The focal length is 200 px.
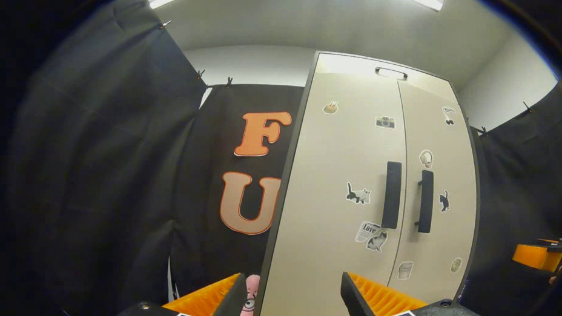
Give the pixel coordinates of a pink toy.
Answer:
[249, 309]

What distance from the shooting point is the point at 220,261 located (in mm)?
802

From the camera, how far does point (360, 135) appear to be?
42.7 cm

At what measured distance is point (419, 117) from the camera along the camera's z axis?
0.42m

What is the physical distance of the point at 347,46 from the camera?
155.6 centimetres

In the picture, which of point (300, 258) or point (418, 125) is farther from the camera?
point (418, 125)

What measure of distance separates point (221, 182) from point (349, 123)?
686mm

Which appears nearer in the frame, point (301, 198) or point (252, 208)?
point (301, 198)

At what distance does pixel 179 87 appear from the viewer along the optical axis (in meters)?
0.89

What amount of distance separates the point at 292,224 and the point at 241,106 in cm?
87.2

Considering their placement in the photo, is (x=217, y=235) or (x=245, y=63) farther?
(x=245, y=63)

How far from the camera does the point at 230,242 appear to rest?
81.8 cm

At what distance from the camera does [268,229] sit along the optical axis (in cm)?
81.1

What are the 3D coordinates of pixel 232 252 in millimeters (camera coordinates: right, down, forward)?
(-245, 506, 805)

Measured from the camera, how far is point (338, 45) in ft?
5.13

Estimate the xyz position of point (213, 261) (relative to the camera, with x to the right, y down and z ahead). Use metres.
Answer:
(-0.356, 0.574, 0.805)

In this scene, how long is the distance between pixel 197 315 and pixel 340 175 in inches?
14.94

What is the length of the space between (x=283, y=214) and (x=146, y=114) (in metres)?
0.75
